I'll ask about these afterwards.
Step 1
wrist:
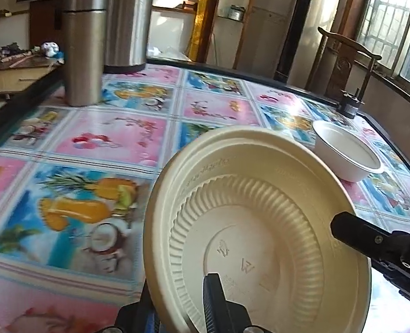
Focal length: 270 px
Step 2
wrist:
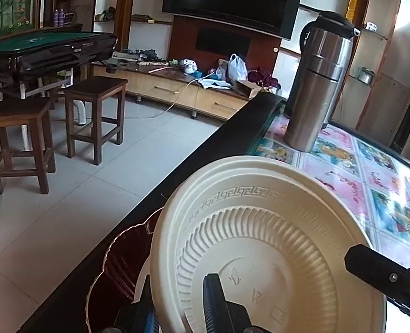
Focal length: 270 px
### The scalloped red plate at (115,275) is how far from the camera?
15 cm.

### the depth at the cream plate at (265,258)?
16 cm.

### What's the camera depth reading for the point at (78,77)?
213 cm.

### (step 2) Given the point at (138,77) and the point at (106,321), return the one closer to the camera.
The point at (106,321).

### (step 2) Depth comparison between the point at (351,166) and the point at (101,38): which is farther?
The point at (101,38).

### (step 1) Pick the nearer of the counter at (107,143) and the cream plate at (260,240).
The cream plate.

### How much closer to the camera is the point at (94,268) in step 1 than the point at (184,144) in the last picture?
179 cm.

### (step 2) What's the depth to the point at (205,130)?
222 cm.

